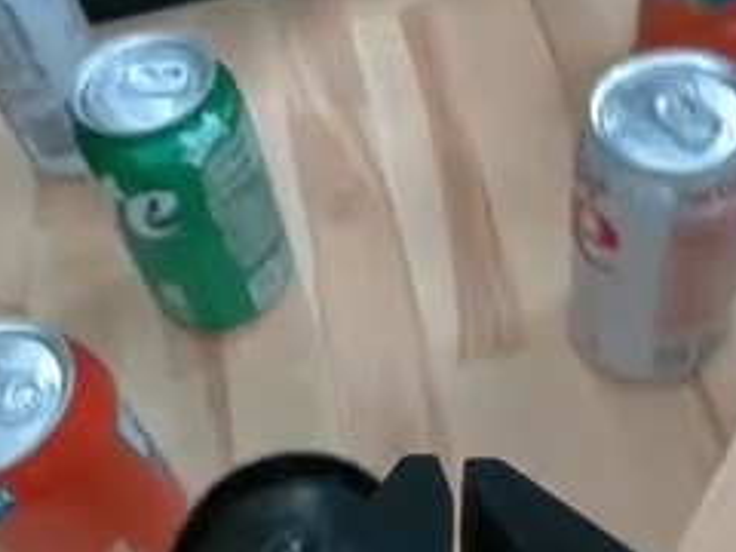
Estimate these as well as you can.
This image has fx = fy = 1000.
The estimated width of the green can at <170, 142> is 2.4 inches.
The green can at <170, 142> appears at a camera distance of 13.8 inches.
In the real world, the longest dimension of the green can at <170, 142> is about 5.0 inches.
